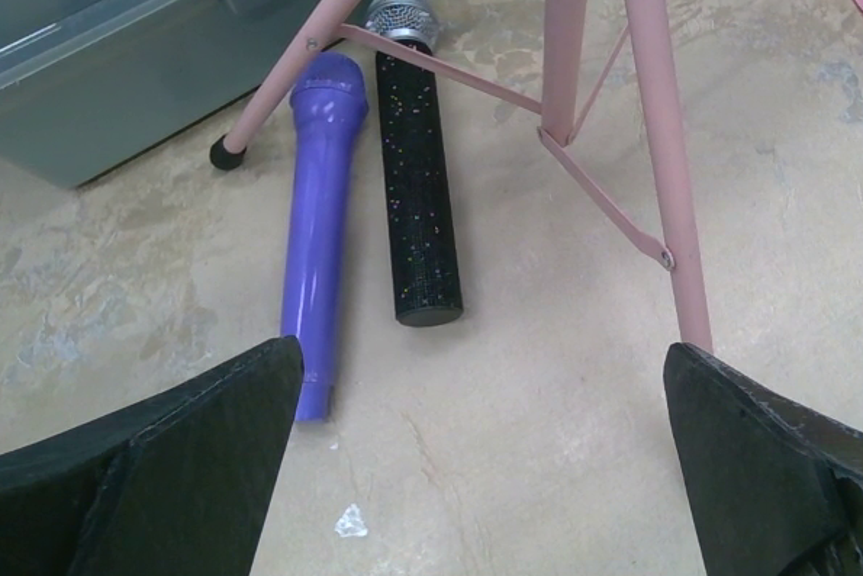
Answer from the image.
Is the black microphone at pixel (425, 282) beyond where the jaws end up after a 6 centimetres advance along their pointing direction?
Yes

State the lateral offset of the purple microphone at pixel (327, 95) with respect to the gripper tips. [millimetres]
109 millimetres to the left

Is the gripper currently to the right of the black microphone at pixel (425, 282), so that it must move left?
Yes

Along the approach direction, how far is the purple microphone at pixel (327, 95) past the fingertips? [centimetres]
25.2 centimetres

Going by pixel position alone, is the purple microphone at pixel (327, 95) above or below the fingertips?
Above

